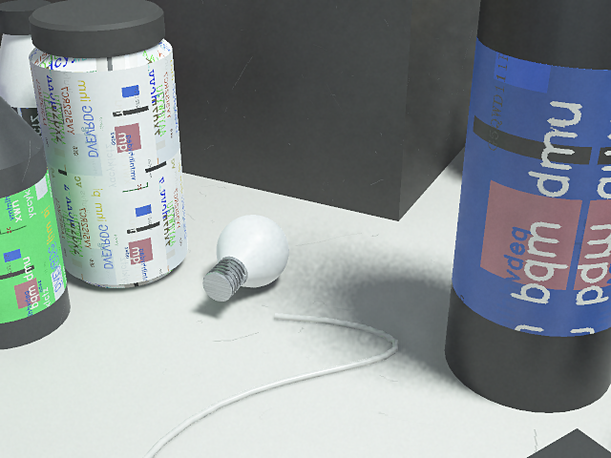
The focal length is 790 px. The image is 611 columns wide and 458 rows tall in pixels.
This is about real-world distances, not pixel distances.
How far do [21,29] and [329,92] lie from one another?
17.7cm

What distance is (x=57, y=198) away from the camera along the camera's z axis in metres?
0.406

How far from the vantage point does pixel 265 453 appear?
1.041 ft

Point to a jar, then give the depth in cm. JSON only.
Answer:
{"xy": [111, 138], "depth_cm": 37.9}

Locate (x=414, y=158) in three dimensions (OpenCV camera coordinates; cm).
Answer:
(6.8, -4.4, 49.5)

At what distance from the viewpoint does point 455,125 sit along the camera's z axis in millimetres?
565

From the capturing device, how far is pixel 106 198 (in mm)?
393

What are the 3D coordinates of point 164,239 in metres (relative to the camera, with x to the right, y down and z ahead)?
(-0.074, 0.005, 0.419)

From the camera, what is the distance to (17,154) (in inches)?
13.66

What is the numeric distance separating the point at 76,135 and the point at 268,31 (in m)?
0.152

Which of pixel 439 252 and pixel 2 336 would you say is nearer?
pixel 2 336

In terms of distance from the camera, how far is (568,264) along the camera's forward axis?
0.304 metres

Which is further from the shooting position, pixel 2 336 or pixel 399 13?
pixel 399 13

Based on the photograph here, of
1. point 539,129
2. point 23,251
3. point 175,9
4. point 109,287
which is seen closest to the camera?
point 539,129

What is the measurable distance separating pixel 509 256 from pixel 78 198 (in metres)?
0.212

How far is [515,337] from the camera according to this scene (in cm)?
32.5

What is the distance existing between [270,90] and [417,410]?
9.32 inches

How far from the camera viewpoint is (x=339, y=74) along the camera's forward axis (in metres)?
0.469

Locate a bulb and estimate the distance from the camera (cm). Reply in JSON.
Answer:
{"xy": [246, 257], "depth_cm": 40.0}
